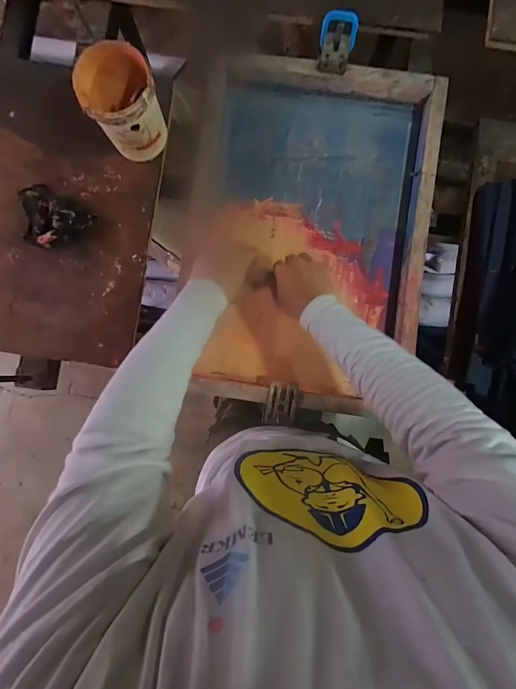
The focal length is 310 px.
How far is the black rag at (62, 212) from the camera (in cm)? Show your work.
Edges: (25, 215), (97, 216)
Actual size ≈ 14.0 cm
Size in the image = sqrt((97 - 25)^2 + (216 - 215)^2) = 72 px
Depth = focal length * actual size / size in the image = 310 * 14.0 / 72 = 60.3 cm
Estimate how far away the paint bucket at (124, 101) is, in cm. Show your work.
Edges: (96, 42), (145, 162)
Actual size ≈ 23.7 cm
Size in the image = sqrt((145 - 96)^2 + (162 - 42)^2) = 130 px
Depth = focal length * actual size / size in the image = 310 * 23.7 / 130 = 56.5 cm
